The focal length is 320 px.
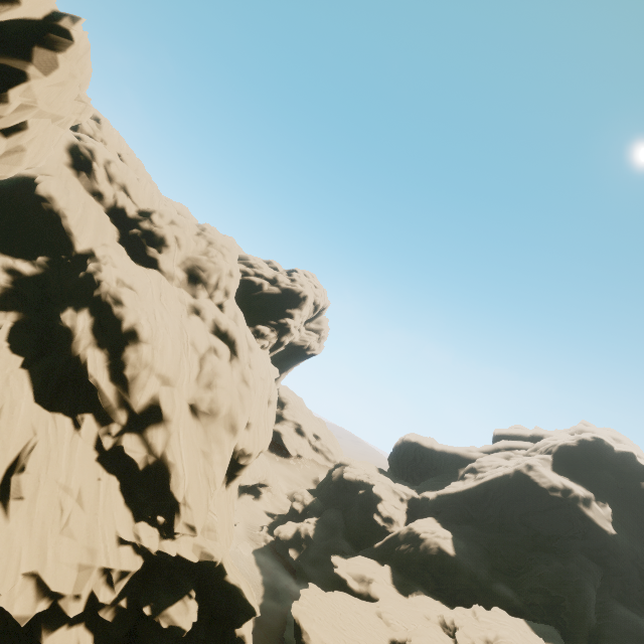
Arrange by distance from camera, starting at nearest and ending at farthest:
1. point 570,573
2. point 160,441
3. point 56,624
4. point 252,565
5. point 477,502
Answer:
point 56,624
point 160,441
point 570,573
point 252,565
point 477,502

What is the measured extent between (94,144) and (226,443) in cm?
3124

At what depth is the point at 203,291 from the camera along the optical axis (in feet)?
110

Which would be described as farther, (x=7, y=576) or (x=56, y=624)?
(x=56, y=624)

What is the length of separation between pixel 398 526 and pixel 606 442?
141 feet

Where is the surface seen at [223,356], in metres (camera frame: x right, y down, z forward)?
(-8.96, 3.17, 29.42)

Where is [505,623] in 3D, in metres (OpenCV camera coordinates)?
(19.66, 32.26, 34.47)

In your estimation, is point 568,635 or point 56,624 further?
point 568,635

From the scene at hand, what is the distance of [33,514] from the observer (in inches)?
612

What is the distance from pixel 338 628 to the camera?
29094 mm

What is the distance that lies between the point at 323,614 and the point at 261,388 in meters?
21.8

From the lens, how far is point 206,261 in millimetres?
35250

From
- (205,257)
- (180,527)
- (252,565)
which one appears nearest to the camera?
(180,527)

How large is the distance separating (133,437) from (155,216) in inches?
905

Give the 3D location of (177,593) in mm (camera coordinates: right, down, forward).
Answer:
(-8100, 15212, 18062)

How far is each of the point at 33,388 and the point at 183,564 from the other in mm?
13353

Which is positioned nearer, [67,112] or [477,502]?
[67,112]

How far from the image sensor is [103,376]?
20.7 meters

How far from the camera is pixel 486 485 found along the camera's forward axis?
56812 millimetres

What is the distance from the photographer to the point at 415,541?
49.1 meters

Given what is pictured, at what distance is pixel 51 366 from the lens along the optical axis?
20.1 meters

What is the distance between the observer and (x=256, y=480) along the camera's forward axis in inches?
2862

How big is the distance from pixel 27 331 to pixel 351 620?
37.7 m
